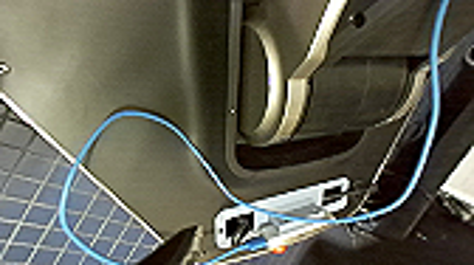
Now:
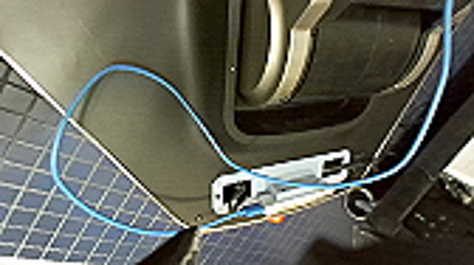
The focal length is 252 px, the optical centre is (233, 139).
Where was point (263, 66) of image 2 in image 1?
[263, 110]
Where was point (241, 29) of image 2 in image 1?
[241, 75]
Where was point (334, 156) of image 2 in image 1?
[333, 184]
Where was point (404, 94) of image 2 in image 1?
[396, 125]
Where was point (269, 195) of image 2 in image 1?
[272, 227]
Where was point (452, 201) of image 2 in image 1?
[452, 218]
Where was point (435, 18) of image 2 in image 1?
[420, 61]
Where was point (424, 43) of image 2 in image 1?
[412, 82]
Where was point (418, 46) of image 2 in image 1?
[407, 84]
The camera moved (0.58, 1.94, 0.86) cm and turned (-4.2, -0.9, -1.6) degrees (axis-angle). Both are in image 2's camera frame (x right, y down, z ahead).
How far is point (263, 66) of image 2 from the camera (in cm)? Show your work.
In image 1: (263, 110)
Lens distortion: small
Without the rotation = (263, 110) rotated by (4.2, 0.9, 1.6) degrees = (268, 92)
Disparity in y = 92 - 66 = 26 px
Pixels from centre = 92 - 139 = -47 px
Depth = (focal length · move down - pixels from centre · move ahead) / disparity = (252 · 1.94 - (-47) · 0.86) / 26 = (488.88 - (-40.42)) / 26 = 529.3 / 26 = 20.4 cm
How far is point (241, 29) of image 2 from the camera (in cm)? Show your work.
In image 1: (241, 75)
Lens distortion: small
Without the rotation = (241, 75) rotated by (4.2, 0.9, 1.6) degrees = (247, 55)
Disparity in y = 55 - 29 = 26 px
Pixels from centre = 55 - 139 = -84 px
Depth = (focal length · move down - pixels from centre · move ahead) / disparity = (252 · 1.94 - (-84) · 0.86) / 26 = (488.88 - (-72.24)) / 26 = 561.12 / 26 = 21.6 cm
